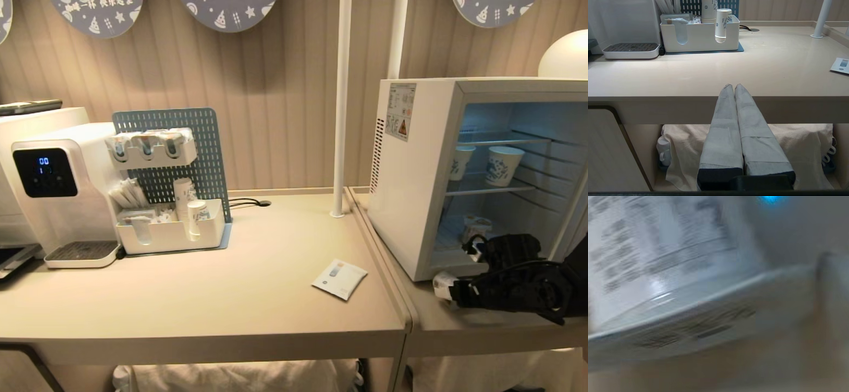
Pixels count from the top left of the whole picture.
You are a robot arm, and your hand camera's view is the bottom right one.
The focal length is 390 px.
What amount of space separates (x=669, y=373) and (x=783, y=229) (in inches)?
2.44

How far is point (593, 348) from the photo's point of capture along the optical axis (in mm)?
87

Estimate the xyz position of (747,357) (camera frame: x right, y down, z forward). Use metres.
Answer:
(0.009, 0.021, 0.133)

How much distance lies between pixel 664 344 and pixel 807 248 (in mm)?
61

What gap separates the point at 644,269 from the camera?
0.292 ft

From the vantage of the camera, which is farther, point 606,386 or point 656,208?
point 606,386

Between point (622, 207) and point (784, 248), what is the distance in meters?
0.063

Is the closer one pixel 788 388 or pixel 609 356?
pixel 609 356

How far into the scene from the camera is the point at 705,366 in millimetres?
133

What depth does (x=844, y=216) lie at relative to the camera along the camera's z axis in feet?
0.446

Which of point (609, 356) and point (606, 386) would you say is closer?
point (609, 356)

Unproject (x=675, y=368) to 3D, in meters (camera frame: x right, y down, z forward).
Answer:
(-0.015, 0.025, 0.133)

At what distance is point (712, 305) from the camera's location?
9.0 cm

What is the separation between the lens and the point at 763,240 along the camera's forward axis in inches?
5.32

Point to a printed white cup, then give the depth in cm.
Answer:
[653, 214], 9.1 cm

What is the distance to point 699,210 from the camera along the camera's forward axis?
9.5cm

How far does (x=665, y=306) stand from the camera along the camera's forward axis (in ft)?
0.289
